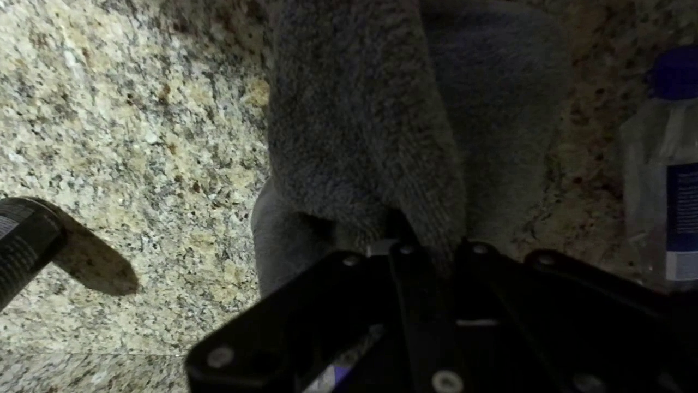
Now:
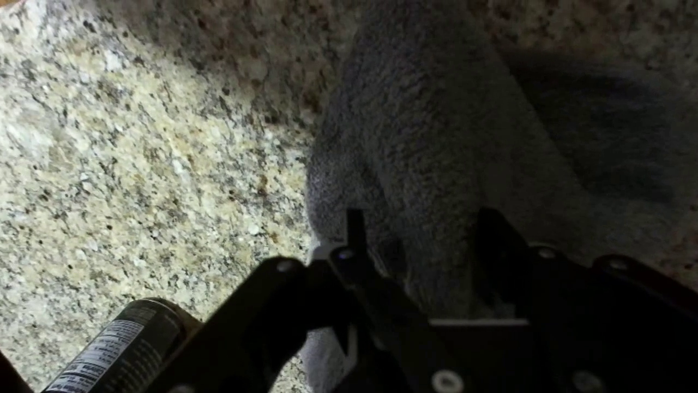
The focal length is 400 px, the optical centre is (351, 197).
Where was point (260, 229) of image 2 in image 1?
[158, 139]
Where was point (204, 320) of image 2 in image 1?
[90, 226]
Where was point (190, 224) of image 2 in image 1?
[79, 123]
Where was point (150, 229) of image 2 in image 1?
[32, 123]
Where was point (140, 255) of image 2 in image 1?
[18, 150]
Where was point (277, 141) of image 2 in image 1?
[184, 51]
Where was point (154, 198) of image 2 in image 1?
[38, 90]
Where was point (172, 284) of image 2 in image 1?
[54, 184]
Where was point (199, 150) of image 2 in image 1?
[97, 46]
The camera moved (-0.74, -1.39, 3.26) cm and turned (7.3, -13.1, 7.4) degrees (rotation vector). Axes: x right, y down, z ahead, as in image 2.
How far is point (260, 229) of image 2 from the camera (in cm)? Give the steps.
In image 1: (158, 139)
Lens distortion: small
Corrected for the turn = (158, 139) rotated by (-7.3, 13.1, -7.4) degrees = (260, 210)
Shift in y = 210 - 229 = -19 px
Pixels from centre = 210 - 197 = 13 px
Depth = (focal length * move down - pixels from centre * move ahead) / shift = (400 * (-1.39) - 13 * 3.26) / (-19) = (-556 - 42.38) / (-19) = -598.38 / (-19) = 31.5 cm
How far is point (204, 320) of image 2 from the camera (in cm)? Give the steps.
In image 1: (90, 226)
Lens distortion: small
Corrected for the turn = (90, 226) rotated by (-7.3, 13.1, -7.4) degrees = (209, 297)
Shift in y = 297 - 320 = -23 px
Pixels from centre = 297 - 197 = 100 px
Depth = (focal length * move down - pixels from centre * move ahead) / shift = (400 * (-1.39) - 100 * 3.26) / (-23) = (-556 - 326) / (-23) = -882 / (-23) = 38.3 cm
